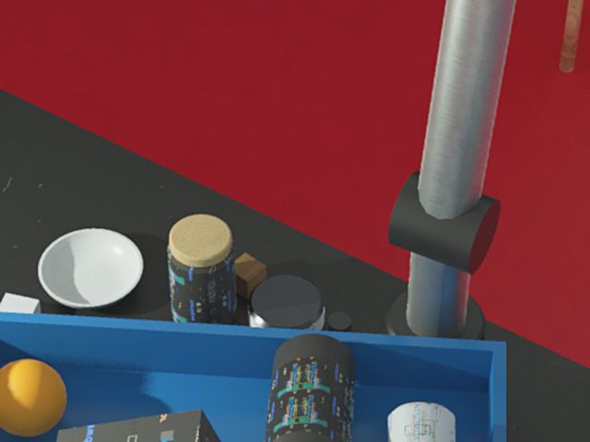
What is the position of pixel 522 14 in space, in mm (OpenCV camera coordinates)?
(470, -428, 3896)

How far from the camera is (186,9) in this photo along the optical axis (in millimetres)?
3903

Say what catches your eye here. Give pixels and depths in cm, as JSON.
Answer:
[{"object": "jar", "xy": [202, 271], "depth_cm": 201.7}, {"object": "bowl", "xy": [90, 268], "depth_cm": 216.2}]

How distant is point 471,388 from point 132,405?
1.204ft

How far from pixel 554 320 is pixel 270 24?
37.20 inches

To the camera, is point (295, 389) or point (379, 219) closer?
point (295, 389)

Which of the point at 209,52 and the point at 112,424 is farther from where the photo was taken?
the point at 209,52

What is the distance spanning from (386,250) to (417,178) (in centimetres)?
150.3

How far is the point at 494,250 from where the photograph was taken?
135.61 inches

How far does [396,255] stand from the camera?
343.4cm

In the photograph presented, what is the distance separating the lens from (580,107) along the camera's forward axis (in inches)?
145.87

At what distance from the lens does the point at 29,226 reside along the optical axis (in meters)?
2.213

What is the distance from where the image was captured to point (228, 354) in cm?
202.8

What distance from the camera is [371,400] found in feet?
6.675

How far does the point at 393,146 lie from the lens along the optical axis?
362.8 cm

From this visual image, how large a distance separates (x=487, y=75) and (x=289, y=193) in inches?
68.68

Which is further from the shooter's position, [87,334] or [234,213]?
[234,213]

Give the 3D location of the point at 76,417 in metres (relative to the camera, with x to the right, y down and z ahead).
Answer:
(-0.235, 0.211, 2.017)
